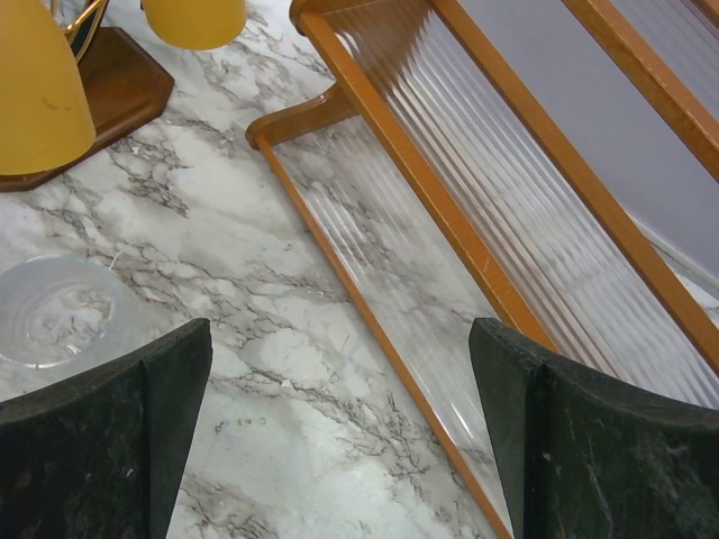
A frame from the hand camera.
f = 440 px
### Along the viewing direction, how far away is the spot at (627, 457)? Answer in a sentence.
Measured from the camera, the spot at (627, 457) is 6.5 cm away.

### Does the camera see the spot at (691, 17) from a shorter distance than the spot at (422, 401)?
Yes.

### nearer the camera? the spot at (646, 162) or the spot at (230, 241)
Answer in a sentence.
From the camera's viewpoint, the closer of the spot at (646, 162) and the spot at (230, 241) is the spot at (230, 241).

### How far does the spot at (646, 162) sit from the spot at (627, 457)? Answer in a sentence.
From the spot at (627, 457) to the spot at (646, 162) it is 55.5 cm.

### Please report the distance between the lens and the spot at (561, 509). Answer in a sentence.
From the lens, the spot at (561, 509) is about 8.6 cm away.

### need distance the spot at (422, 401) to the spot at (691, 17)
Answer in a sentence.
Measured in 3D, the distance from the spot at (422, 401) to the spot at (691, 17) is 32.4 cm.

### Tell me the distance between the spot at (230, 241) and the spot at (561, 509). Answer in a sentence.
A string stretched from the spot at (230, 241) to the spot at (561, 509) would measure 39.1 cm.

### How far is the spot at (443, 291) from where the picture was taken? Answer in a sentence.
In this image, the depth of the spot at (443, 291) is roughly 46.2 cm.

